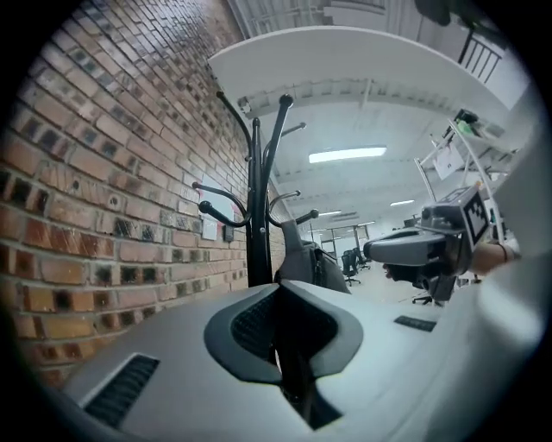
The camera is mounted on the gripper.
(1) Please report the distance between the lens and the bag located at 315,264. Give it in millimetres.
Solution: Approximately 171 mm.
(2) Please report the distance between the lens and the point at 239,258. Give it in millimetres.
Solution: Approximately 782 mm.
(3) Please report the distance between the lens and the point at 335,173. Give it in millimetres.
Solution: Approximately 2401 mm.
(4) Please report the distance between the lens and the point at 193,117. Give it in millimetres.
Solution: Approximately 457 mm.
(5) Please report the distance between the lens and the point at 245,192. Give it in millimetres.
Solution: Approximately 979 mm.
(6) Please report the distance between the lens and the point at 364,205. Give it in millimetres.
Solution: Approximately 3295 mm.
